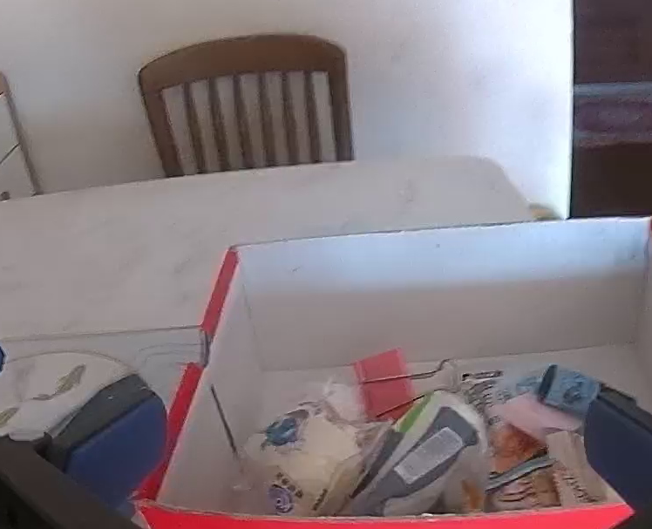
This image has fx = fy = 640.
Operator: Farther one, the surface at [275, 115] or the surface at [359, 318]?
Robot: The surface at [275, 115]
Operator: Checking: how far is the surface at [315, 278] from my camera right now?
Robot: 42.4 cm
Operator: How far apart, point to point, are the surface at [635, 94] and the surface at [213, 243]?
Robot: 284.1 cm
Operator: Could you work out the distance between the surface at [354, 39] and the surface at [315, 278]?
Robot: 100.6 cm
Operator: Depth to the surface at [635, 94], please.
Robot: 283.5 cm
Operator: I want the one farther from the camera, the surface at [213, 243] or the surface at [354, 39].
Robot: The surface at [354, 39]
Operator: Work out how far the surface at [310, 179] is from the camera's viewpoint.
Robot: 73.7 cm
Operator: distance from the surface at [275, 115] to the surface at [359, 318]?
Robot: 98.5 cm
